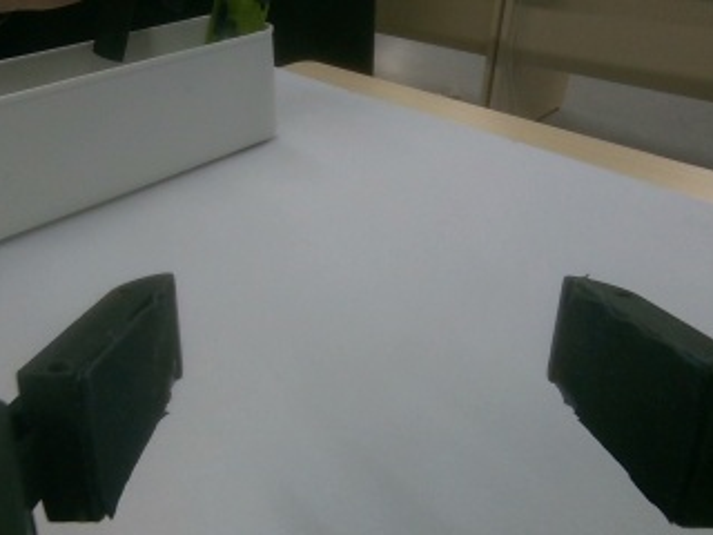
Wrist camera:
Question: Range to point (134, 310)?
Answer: Roughly 7.6cm.

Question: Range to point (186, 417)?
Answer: Roughly 21.7cm.

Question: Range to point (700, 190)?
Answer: Roughly 40.0cm.

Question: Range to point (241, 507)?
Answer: Roughly 18.6cm.

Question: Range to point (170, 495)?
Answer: Roughly 18.9cm.

